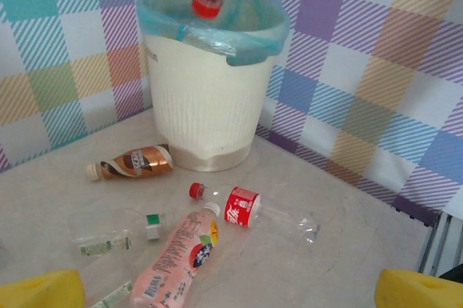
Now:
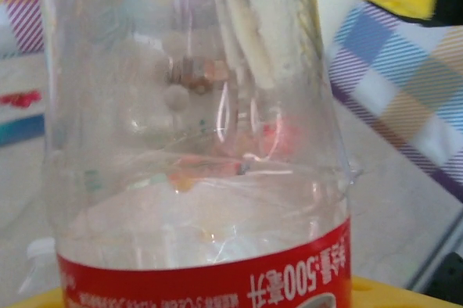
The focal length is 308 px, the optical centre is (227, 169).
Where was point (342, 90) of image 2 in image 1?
[290, 139]
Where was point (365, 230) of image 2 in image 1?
[338, 285]
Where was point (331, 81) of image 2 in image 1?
[278, 133]
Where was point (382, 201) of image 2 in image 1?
[349, 247]
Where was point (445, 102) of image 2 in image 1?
[382, 135]
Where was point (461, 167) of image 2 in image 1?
[416, 190]
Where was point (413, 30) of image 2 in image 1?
[333, 77]
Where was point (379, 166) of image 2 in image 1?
[339, 211]
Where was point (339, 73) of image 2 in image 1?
[282, 125]
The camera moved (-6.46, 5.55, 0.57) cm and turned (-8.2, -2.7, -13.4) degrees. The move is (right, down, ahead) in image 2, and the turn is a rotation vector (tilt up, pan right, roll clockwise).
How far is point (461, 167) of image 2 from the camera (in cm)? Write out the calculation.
Match in image 1: (416, 190)
Lens distortion: small
With the camera's turn undone = (416, 190) rotated by (8.2, 2.7, 13.4) degrees = (429, 192)
Parallax in x = 429 - 461 = -32 px
Pixels from centre = 429 - 227 = 202 px
Depth = (focal length × move right - pixels from centre × move ahead) / parallax = (308 × (-6.46) - 202 × 0.57) / (-32) = (-1989.68 - 115.14) / (-32) = -2104.82 / (-32) = 65.8 cm
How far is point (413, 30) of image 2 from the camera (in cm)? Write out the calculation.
Match in image 1: (333, 77)
Lens distortion: small
With the camera's turn undone = (333, 77) rotated by (8.2, 2.7, 13.4) degrees = (380, 56)
Parallax in x = 380 - 413 = -33 px
Pixels from centre = 380 - 227 = 153 px
Depth = (focal length × move right - pixels from centre × move ahead) / parallax = (308 × (-6.46) - 153 × 0.57) / (-33) = (-1989.68 - 87.21) / (-33) = -2076.89 / (-33) = 62.9 cm
